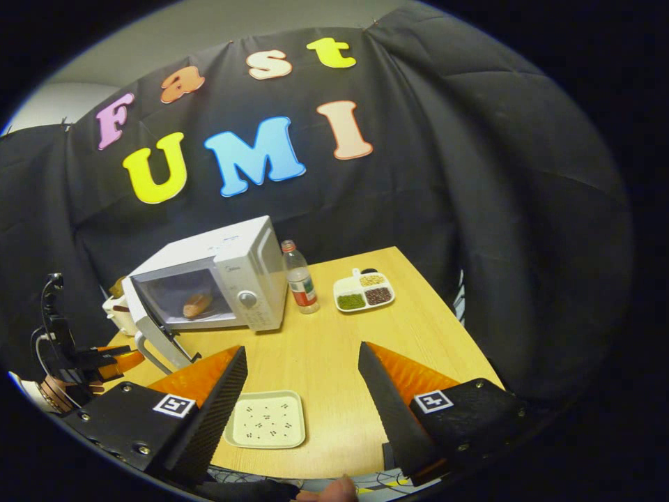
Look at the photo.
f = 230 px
Distance of point (130, 223) from the lens? In centimetres, please. No need to be exact. Tell me briefly.

That's 65 centimeters.

Distance of point (166, 234) from the lens? In centimetres, please. No need to be exact. Tell me briefly.

That's 71 centimeters.

Distance of point (325, 239) from the lens? In centimetres, please. No need to be exact. Tell me briefly.

That's 82 centimeters.

Distance of point (253, 411) from the lens? In centimetres, please. No need to be exact. Tell me briefly.

That's 29 centimeters.

Distance of point (374, 239) from the lens? In centimetres, please. No need to be exact. Tell me briefly.

That's 84 centimeters.

Distance of point (336, 323) from the lens? In centimetres, please. No need to be exact. Tell me briefly.

That's 52 centimeters.

